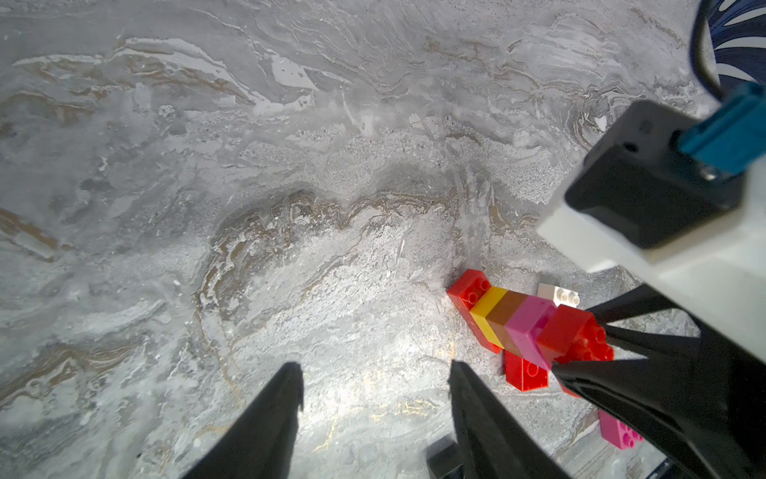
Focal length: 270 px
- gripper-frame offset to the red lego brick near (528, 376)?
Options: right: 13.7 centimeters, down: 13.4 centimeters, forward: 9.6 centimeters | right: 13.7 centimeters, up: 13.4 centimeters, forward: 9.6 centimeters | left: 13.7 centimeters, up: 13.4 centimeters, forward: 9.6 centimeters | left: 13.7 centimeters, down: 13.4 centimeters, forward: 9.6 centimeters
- right: 13.7 centimeters, down: 13.4 centimeters, forward: 9.6 centimeters
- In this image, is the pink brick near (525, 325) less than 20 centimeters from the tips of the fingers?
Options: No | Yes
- Yes
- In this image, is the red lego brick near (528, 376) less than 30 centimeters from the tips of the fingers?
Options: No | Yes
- Yes
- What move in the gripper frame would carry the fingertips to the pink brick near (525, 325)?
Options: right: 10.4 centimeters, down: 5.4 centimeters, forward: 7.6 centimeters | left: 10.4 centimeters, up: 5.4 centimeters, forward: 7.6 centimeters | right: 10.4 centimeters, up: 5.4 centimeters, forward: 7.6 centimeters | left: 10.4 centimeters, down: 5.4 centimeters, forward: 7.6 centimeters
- right: 10.4 centimeters, down: 5.4 centimeters, forward: 7.6 centimeters
